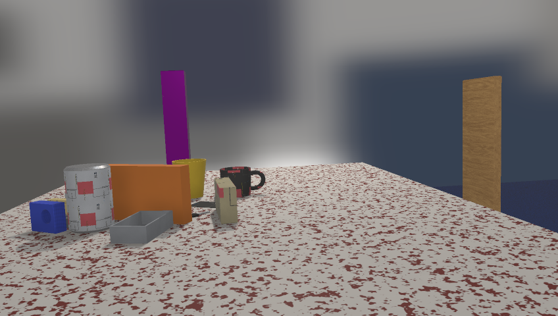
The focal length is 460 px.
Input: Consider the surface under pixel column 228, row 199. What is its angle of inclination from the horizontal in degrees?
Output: 90
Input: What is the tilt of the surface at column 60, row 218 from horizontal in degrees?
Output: 90
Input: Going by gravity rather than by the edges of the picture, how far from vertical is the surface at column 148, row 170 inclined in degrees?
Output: 0
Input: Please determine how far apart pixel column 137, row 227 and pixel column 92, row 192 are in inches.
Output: 5.1
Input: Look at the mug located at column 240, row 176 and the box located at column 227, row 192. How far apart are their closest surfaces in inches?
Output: 4.4
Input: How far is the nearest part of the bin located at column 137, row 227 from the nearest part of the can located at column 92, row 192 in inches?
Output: 1.8
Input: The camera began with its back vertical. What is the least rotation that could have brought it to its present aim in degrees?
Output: 6
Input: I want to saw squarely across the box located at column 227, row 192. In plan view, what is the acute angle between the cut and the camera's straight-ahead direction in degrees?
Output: 78
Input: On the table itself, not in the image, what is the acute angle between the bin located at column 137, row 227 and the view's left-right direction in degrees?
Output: 82
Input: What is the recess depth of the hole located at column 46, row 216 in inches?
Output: 0.5
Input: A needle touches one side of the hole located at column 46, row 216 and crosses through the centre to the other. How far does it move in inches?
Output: 1.0
